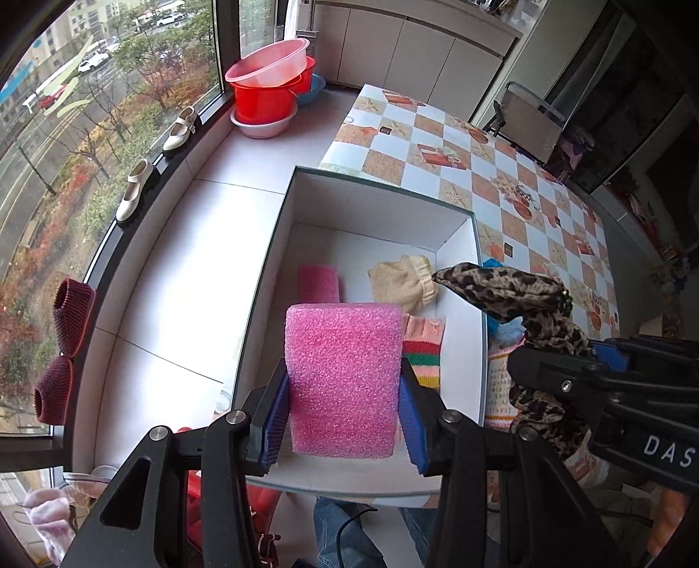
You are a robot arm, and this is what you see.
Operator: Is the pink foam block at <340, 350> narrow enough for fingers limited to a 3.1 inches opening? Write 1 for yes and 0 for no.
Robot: 1
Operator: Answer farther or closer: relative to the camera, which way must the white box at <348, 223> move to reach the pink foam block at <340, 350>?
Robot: closer
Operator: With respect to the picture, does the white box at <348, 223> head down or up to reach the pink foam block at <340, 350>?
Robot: down
